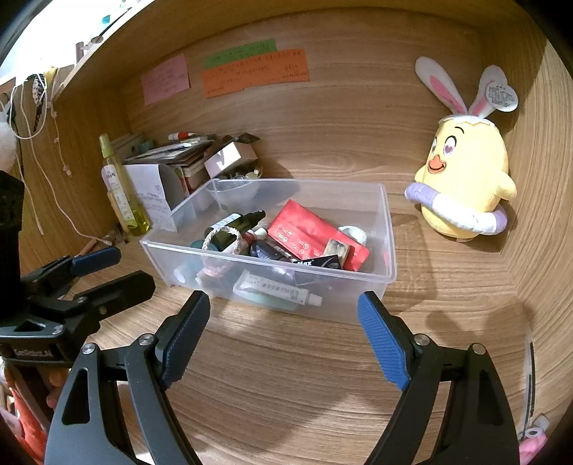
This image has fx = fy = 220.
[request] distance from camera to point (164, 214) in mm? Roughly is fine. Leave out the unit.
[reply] 360
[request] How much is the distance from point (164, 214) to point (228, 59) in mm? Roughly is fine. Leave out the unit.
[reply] 312
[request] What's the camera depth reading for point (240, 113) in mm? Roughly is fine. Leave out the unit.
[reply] 363
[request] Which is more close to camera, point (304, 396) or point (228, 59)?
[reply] point (304, 396)
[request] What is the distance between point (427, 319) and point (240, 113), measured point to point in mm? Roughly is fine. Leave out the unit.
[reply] 428
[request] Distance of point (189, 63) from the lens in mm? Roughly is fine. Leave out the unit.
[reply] 309
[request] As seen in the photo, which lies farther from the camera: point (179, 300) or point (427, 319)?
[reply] point (179, 300)
